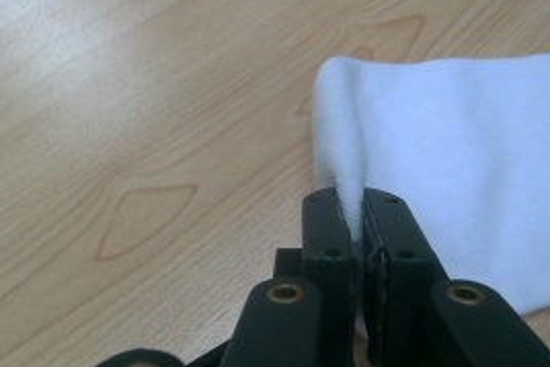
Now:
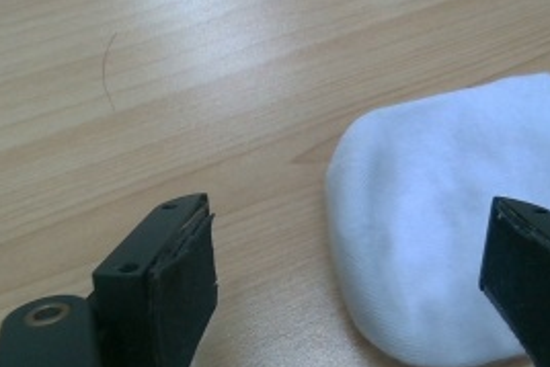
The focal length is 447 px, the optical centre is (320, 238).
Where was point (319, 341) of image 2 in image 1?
out of view
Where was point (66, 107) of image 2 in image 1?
out of view
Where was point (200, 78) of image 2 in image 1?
out of view
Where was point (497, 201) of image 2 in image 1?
on the gripper
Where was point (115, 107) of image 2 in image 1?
out of view
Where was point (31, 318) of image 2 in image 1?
on the gripper
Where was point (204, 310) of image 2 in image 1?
on the gripper
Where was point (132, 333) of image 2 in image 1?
on the gripper
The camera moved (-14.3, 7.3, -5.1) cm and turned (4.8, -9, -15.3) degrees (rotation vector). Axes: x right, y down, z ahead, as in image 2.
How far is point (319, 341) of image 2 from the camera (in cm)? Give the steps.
Same point in image 1: out of view, so can't triangulate
Depth ≈ 11.5 cm
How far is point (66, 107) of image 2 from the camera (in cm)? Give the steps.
Same point in image 1: out of view, so can't triangulate
Depth ≈ 15.3 cm
